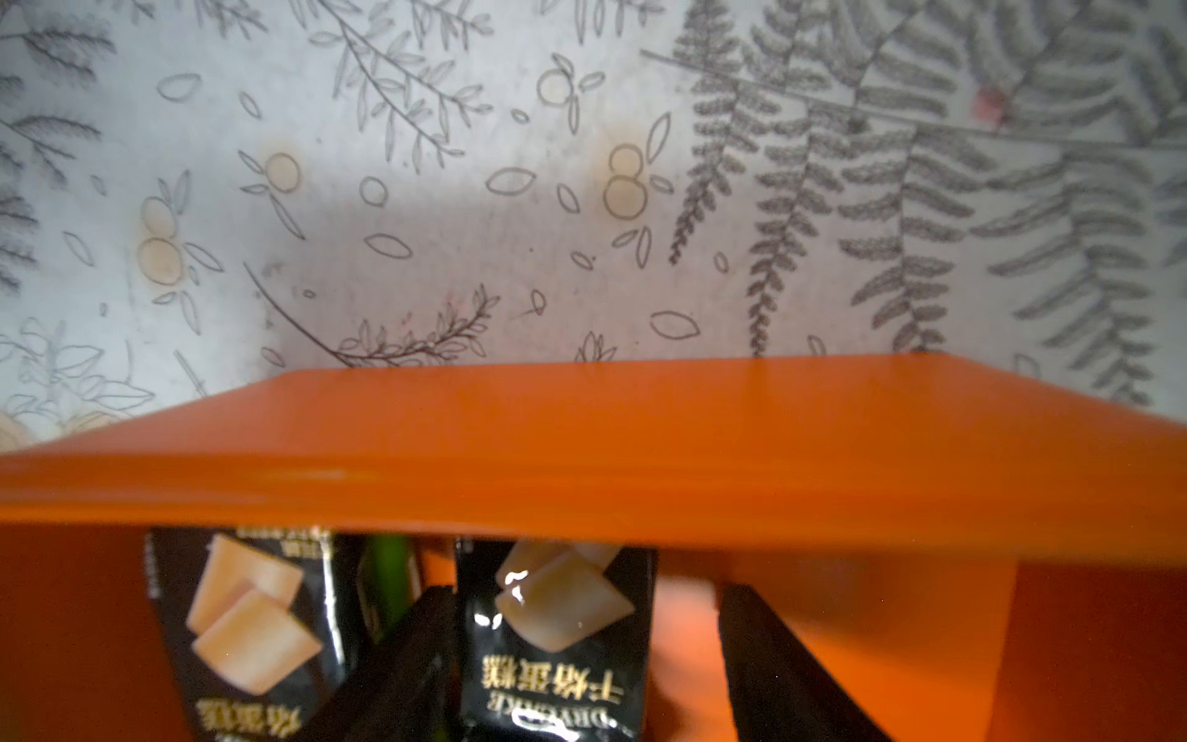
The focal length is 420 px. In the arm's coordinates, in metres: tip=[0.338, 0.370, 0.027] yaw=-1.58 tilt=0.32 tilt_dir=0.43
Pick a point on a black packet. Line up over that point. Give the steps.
Black packet: pixel (558, 648)
Where the gripper would land: (590, 608)
Gap right in the picture ≈ -0.005 m
Gap up in the picture ≈ -0.002 m
Picture right, in the arm's axes = (cos(yaw), sin(yaw)) = (cos(-1.58), sin(-1.58)) = (-0.009, -1.000)
Picture up, in the arm's axes = (-sin(yaw), cos(yaw)) = (1.000, -0.009)
Move = gap right × picture right + gap up × picture up = -0.005 × (-0.009, -1.000) + (-0.002) × (1.000, -0.009) = (-0.002, 0.005) m
New position = tip + move = (0.338, 0.370) + (-0.002, 0.005) = (0.336, 0.375) m
Length of the move = √((-0.002)² + 0.005²) = 0.005 m
Lined up to begin with (within 0.02 m)? 0.005 < 0.02, so yes
